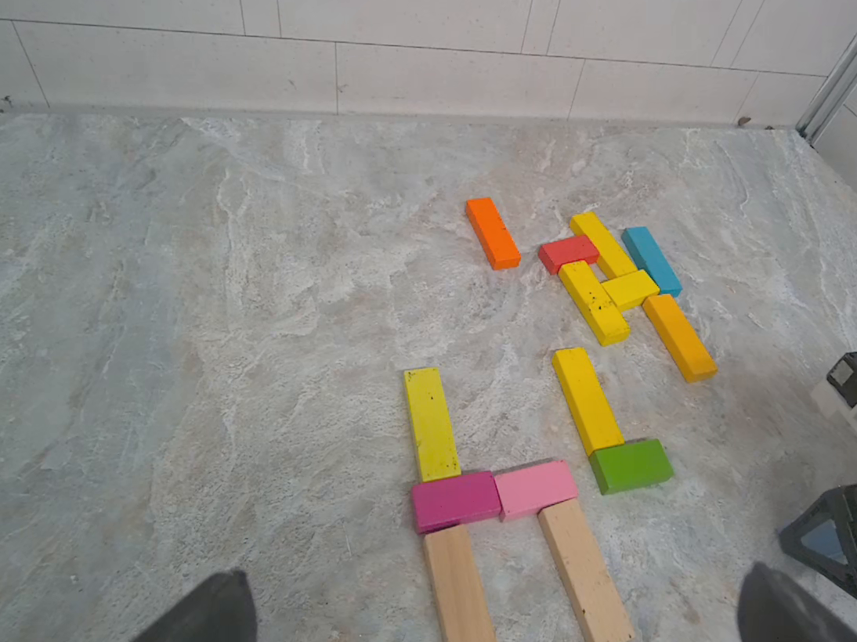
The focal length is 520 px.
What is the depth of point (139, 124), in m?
0.541
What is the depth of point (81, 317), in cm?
39.7
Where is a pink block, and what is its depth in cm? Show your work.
Pixel: (539, 485)
Edges: (500, 498), (573, 479)
Span in the image = sqrt((573 - 500)**2 + (498 - 479)**2) = 75 px
Real span ~ 5.7 cm
Depth = focal length * real span / span in the image = 520 * 5.7 / 75 = 39.5 cm
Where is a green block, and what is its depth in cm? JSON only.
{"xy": [633, 466], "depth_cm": 41.0}
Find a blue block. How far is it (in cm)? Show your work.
Pixel: (643, 250)
Edges: (630, 228), (670, 294)
Span in the image = sqrt((670 - 630)**2 + (294 - 228)**2) = 77 px
Real span ~ 8.5 cm
Depth = focal length * real span / span in the image = 520 * 8.5 / 77 = 57.4 cm
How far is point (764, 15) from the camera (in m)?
0.717
